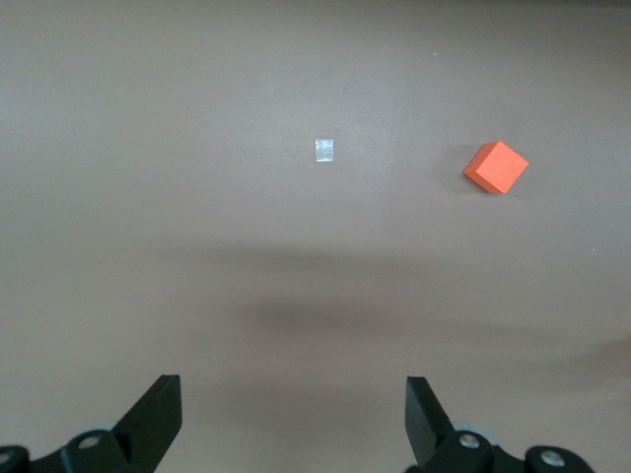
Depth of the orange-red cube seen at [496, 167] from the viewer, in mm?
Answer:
486mm
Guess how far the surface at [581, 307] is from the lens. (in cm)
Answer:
55.7cm
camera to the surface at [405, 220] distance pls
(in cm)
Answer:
54.2cm
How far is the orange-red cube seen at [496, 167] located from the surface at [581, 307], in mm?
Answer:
260mm
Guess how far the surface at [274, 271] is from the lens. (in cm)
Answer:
55.8cm
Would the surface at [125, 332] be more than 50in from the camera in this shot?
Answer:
no
